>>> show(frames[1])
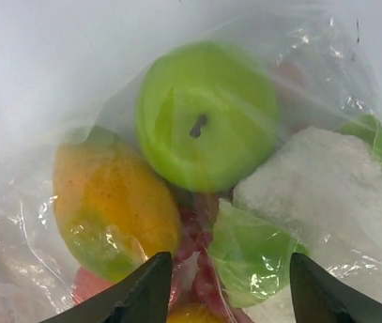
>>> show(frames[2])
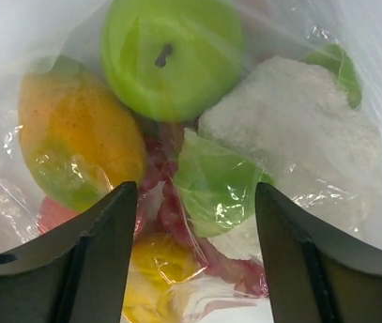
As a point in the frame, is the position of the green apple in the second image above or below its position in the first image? Above
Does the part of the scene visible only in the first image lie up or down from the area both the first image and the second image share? Up
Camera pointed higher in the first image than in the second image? Yes
